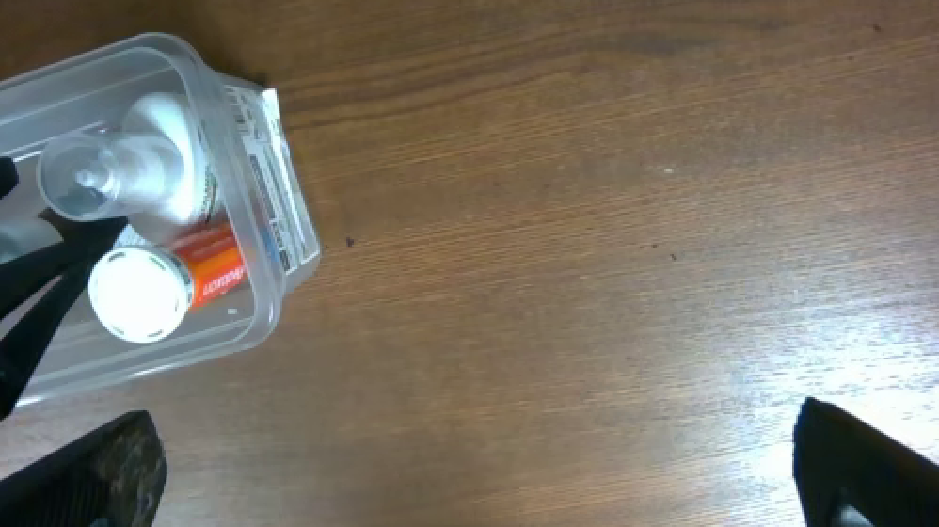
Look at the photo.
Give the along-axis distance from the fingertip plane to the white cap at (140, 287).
Approx. 4.2 inches.
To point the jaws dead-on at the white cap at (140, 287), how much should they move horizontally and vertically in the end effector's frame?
Shift 4.2 inches to the left and 1.4 inches down.
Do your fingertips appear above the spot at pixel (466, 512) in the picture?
Yes.
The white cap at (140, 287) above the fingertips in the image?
Yes.
